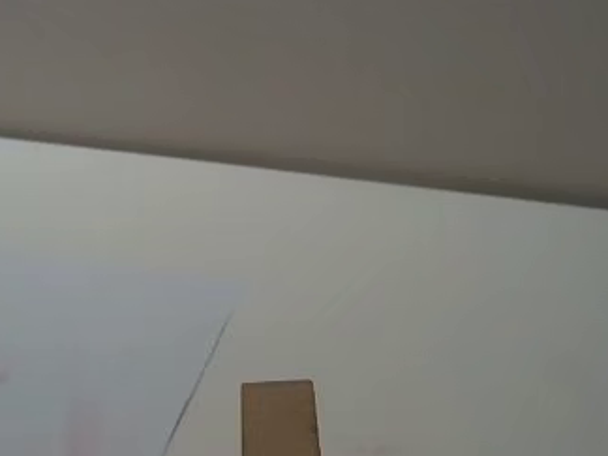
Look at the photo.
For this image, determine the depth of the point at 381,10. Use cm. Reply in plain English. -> The camera sees the point at 381,10 at a depth of 38.2 cm.
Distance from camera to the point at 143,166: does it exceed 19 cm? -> Yep
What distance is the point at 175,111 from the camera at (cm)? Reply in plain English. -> The range from the camera to the point at 175,111 is 44.4 cm.
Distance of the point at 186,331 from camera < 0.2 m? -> Nope
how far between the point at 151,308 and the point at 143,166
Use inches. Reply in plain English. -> Taking depth into account, the point at 151,308 and the point at 143,166 are 4.9 in apart.
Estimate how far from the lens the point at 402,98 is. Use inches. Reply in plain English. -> The point at 402,98 is at a depth of 15.9 in.
